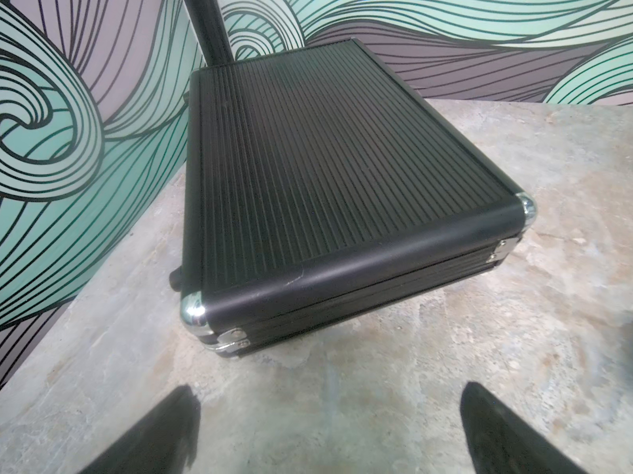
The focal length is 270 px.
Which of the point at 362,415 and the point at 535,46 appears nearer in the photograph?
the point at 362,415

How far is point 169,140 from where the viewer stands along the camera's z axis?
1.232ft

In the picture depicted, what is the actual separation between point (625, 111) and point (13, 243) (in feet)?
2.081

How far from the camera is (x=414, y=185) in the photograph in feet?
0.574

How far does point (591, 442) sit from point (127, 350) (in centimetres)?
29.4

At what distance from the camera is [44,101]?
237 mm

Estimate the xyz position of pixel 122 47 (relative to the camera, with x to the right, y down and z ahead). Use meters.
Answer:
(-0.210, -0.193, 0.302)

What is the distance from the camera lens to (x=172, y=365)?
0.615 ft

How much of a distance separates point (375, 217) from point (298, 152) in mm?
87

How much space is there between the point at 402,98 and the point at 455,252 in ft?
0.502

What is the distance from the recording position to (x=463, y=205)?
160mm

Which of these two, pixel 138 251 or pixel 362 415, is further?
pixel 138 251

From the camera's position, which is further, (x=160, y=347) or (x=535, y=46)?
(x=535, y=46)

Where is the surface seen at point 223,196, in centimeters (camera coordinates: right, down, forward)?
(-6.5, -2.6, 19.0)

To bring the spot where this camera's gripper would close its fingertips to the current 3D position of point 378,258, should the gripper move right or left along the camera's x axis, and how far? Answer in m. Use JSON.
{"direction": "right", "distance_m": 0.031}

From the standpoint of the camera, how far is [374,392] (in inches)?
6.39

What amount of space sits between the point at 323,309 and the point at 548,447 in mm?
116

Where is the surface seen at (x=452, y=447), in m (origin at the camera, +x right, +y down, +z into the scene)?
(0.075, 0.109, 0.142)

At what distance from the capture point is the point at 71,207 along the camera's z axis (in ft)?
0.847

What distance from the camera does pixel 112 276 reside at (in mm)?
245

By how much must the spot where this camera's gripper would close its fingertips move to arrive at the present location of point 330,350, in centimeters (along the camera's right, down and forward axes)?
(0.6, 2.1, 8.6)

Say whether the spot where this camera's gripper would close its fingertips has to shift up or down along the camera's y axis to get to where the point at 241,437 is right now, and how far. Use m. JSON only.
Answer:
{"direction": "down", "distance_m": 0.059}

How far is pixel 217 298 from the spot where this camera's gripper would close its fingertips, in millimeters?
78

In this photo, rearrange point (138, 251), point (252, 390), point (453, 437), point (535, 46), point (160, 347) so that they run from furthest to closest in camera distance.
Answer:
point (535, 46)
point (138, 251)
point (160, 347)
point (252, 390)
point (453, 437)

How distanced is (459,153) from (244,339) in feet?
0.613

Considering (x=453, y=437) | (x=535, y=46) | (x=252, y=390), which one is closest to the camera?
(x=453, y=437)

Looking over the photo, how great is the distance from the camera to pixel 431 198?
0.547ft
